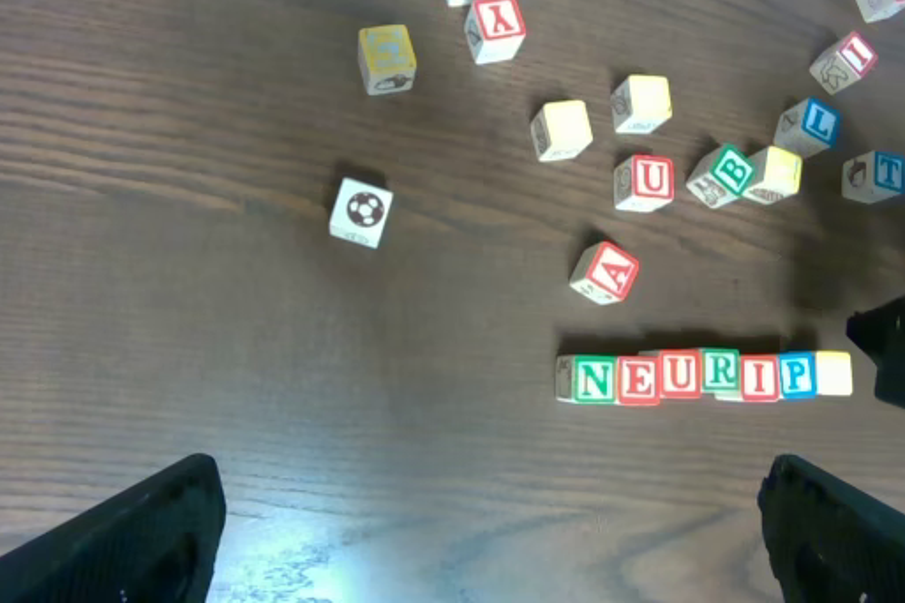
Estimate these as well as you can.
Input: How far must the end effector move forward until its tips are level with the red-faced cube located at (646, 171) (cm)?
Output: roughly 31.3cm
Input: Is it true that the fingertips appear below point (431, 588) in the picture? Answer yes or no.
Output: no
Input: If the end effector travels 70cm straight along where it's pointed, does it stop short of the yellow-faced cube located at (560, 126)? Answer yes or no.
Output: no
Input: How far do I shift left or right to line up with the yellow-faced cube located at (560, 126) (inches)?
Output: right 1.9in
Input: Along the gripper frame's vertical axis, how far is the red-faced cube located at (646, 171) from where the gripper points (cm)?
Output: down 2.9cm
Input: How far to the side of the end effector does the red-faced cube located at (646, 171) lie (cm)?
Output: right 10.8cm
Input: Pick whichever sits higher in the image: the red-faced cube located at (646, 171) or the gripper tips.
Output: the red-faced cube located at (646, 171)
